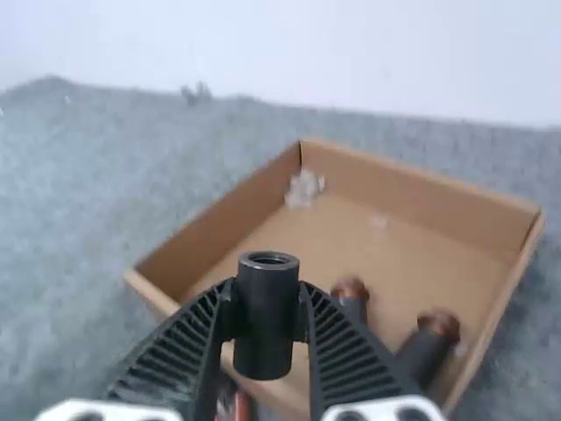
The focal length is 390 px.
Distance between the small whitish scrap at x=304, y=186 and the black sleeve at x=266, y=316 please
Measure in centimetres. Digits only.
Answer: 18.1
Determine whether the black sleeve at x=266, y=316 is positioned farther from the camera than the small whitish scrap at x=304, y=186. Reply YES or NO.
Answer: NO
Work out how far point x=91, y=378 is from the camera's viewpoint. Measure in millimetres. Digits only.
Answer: 204
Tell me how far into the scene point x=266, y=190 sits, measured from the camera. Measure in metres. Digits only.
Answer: 0.271
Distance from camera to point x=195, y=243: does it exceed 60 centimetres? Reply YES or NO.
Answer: NO
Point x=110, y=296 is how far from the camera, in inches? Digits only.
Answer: 9.7
